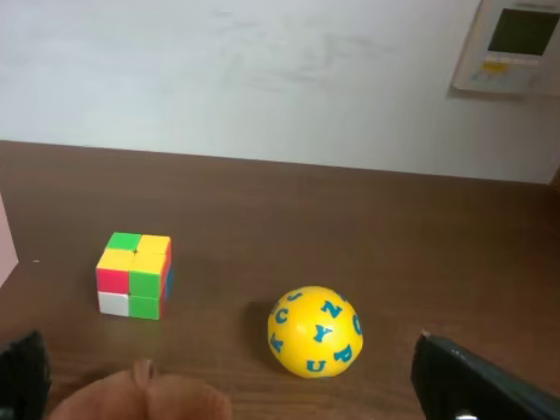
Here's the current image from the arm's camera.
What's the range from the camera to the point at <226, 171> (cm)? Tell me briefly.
Relative to the camera, the point at <226, 171> sits at a depth of 57.6 centimeters.
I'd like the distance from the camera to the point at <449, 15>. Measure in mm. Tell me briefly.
The point at <449, 15> has a depth from the camera of 550 millimeters.
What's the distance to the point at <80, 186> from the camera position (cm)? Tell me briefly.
The point at <80, 186> is at a depth of 47.6 centimeters.
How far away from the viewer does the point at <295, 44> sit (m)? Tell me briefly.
Relative to the camera, the point at <295, 44> sits at a depth of 0.547 meters.
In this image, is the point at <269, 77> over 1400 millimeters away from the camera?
No.
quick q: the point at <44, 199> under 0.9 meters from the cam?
Yes.
